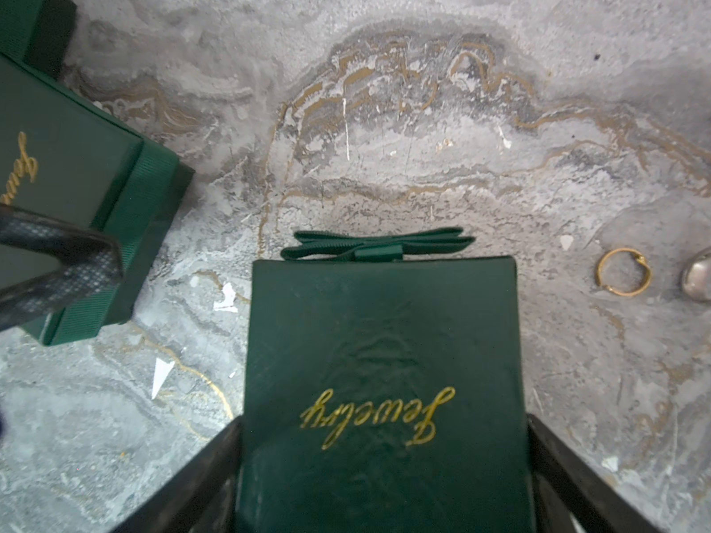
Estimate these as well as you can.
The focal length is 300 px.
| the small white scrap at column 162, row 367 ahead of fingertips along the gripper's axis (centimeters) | 4.7 |
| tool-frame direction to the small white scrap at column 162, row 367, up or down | down |
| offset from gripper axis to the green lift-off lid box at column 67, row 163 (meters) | 0.126 left; 0.068 up |
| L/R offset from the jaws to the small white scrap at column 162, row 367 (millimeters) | 112 left |
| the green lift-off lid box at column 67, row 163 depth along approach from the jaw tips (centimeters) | 5.7 |
